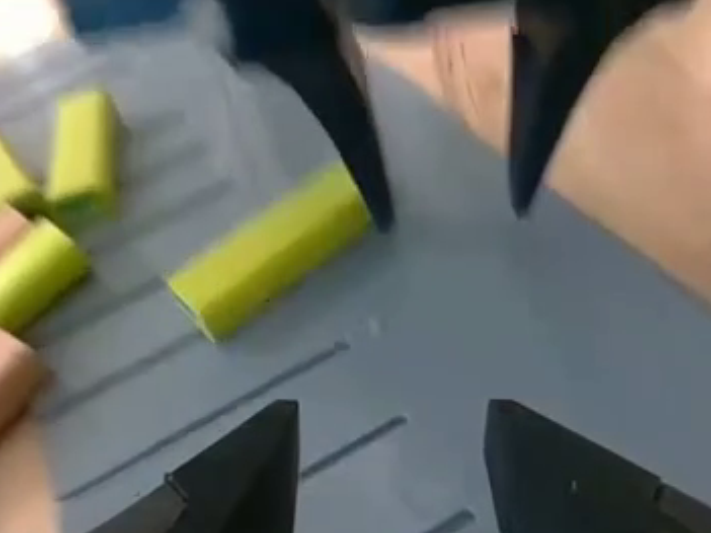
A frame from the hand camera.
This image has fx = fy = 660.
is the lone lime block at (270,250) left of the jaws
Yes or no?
Yes.
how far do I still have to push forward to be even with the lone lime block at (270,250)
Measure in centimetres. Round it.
About 12 cm.
